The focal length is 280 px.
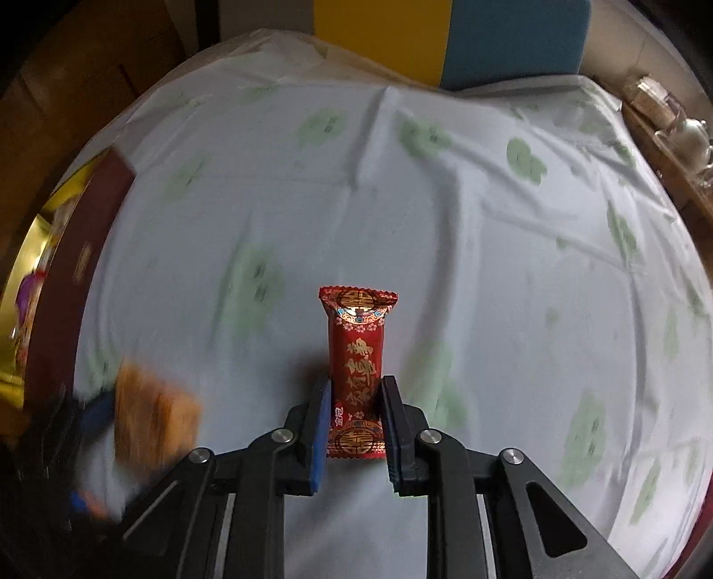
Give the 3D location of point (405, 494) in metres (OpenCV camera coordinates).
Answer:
(0.015, 0.053, 0.066)

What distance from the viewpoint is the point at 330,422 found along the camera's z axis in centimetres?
11.0

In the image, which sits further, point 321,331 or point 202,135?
point 202,135

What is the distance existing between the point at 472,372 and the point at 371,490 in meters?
0.08

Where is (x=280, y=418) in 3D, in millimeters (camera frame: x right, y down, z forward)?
(-39, 56, 133)

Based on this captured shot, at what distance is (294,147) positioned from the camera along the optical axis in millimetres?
199

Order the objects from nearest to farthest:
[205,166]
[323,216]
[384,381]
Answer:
[384,381], [323,216], [205,166]

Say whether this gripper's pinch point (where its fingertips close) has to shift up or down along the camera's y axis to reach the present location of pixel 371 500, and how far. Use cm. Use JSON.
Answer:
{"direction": "down", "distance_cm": 6.1}

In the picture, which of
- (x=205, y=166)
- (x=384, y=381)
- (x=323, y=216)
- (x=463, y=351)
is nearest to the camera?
(x=384, y=381)

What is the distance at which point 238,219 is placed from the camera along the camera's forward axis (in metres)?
0.18

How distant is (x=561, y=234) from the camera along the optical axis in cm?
16.3

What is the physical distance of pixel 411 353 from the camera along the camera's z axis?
5.58 inches

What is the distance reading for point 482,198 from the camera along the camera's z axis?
0.572ft

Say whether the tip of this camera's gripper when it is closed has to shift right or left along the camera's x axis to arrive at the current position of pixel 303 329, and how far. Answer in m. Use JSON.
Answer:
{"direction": "left", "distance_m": 0.029}

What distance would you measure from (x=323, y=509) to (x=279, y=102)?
356 millimetres

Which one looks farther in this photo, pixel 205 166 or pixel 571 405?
pixel 205 166

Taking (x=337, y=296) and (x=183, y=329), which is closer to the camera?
(x=337, y=296)

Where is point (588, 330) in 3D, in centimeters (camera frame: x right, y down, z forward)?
(16.4, 1.4, 13.9)

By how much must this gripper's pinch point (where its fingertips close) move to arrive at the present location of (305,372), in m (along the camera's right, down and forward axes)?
(-0.027, -0.004, 0.012)

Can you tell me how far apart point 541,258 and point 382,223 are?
0.12m

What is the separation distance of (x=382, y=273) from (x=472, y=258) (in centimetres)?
5.9

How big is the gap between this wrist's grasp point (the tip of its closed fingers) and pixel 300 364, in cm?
3.3

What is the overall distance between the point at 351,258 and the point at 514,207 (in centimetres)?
13.1

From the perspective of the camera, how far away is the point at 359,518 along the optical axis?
0.369ft

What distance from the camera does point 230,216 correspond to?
17.7cm

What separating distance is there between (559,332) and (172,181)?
1.113 ft

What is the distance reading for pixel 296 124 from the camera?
0.691ft
